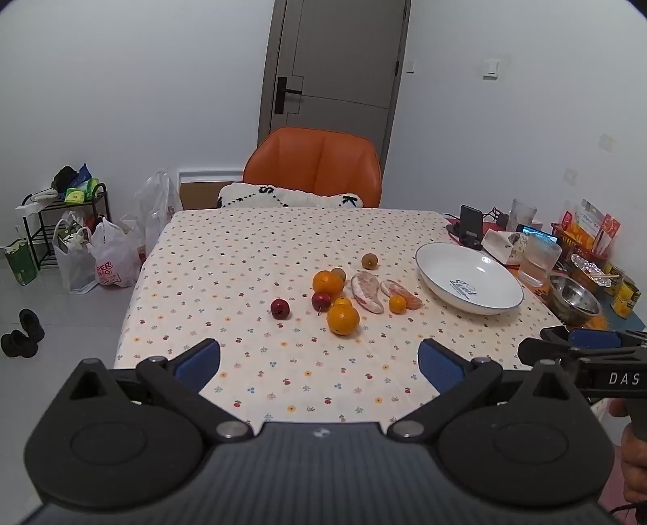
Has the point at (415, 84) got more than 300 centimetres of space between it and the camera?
No

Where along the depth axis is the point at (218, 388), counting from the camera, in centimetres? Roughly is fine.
27 centimetres from the camera.

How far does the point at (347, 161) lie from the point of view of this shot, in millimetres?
Approximately 989 millimetres.

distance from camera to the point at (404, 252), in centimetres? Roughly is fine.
Maybe 59 centimetres.

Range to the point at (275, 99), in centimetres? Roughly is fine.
Around 159 centimetres.

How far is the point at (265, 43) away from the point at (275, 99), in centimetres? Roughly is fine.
It comes to 38 centimetres.

